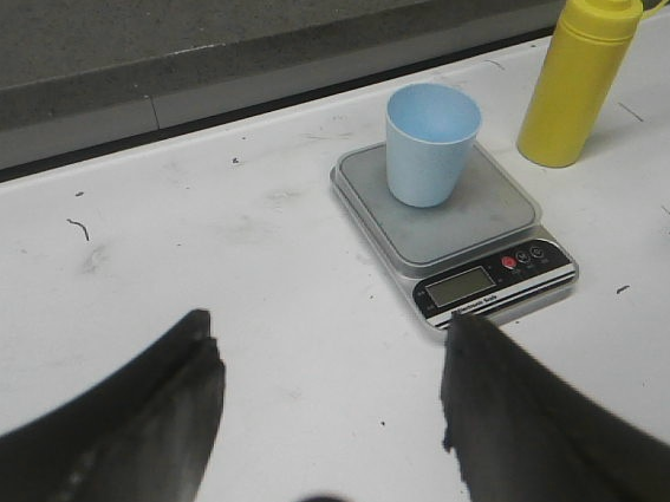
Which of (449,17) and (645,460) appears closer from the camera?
(645,460)

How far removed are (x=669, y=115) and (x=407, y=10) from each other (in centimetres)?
31.9

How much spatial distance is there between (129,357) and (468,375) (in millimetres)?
379

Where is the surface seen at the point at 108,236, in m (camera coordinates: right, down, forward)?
(-0.198, -0.013, 0.511)

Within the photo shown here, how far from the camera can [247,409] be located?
41.4cm

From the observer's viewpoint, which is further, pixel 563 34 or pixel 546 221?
pixel 546 221

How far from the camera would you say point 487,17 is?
67.7 centimetres

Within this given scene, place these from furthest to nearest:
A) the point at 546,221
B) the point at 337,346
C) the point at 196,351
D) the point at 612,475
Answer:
the point at 546,221 → the point at 337,346 → the point at 196,351 → the point at 612,475

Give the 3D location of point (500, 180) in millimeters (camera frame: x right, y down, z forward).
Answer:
(148, -64, 517)

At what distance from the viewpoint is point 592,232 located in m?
0.530

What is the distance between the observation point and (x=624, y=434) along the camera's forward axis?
7.6cm

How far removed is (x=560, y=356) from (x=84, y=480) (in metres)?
0.433

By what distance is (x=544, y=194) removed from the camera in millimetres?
559

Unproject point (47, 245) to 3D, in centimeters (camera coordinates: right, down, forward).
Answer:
(-24.5, -0.5, 50.2)

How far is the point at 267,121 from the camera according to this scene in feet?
2.034

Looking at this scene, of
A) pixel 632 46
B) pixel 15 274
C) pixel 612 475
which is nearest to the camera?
pixel 612 475

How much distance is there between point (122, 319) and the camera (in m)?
0.458

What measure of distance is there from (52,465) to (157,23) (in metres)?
0.566

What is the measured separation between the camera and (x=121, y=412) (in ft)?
0.261

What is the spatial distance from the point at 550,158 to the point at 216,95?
0.344 metres

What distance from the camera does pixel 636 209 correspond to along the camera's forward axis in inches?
21.67

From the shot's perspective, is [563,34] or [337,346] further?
[563,34]

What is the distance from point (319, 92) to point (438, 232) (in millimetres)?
261
